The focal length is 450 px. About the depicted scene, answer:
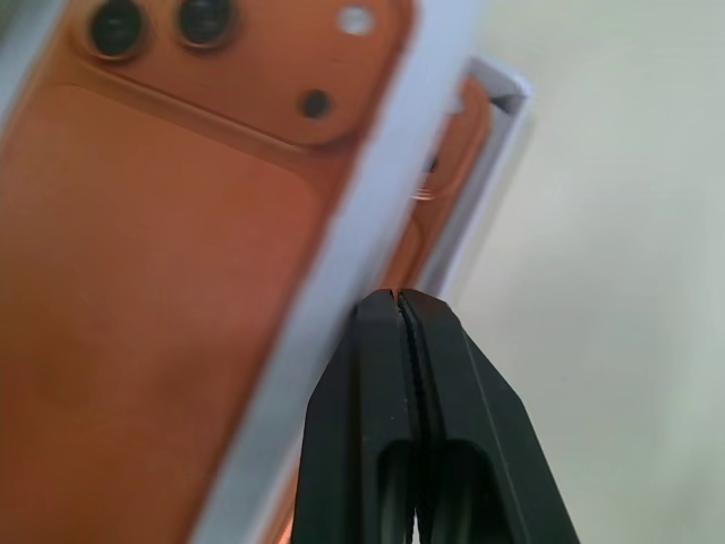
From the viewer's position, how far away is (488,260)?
0.152 meters

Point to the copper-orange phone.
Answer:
[463, 141]

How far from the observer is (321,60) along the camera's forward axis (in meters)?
0.086

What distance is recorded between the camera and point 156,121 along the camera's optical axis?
8.6 cm

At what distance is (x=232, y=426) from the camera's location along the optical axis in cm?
8.0

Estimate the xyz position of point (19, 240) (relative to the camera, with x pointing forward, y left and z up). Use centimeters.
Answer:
(8.2, 6.2, 0.6)

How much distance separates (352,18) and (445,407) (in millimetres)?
73

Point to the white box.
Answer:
(506, 93)

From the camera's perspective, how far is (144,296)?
0.271ft

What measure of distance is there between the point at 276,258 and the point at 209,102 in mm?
33

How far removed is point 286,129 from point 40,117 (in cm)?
4.7

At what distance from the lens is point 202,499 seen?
0.078m

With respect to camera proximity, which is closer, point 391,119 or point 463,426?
point 463,426

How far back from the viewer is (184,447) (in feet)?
0.259

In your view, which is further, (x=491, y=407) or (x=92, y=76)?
(x=92, y=76)

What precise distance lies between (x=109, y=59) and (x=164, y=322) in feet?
0.170

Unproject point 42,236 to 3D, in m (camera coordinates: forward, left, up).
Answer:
(0.083, 0.059, 0.007)

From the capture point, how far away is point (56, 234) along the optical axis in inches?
3.27
